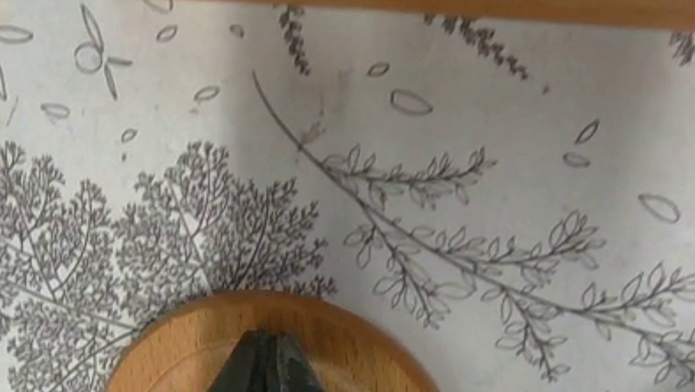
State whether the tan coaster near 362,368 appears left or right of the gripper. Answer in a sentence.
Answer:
Horizontally, the tan coaster near 362,368 is offset from the gripper to the right.
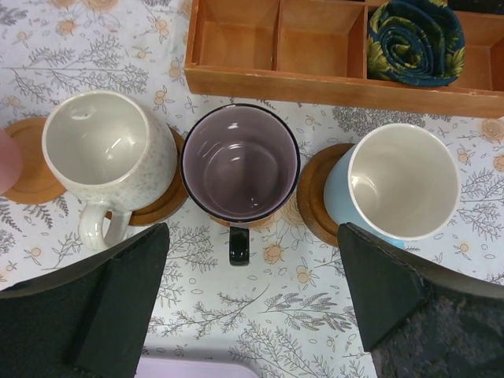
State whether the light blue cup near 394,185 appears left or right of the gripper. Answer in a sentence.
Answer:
Horizontally, the light blue cup near 394,185 is offset from the gripper to the right.
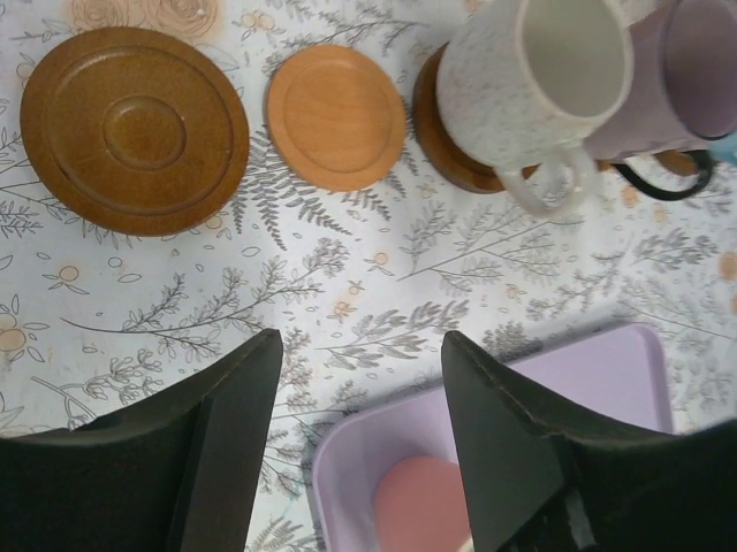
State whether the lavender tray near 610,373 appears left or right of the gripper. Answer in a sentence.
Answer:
Horizontally, the lavender tray is offset from the gripper to the right.
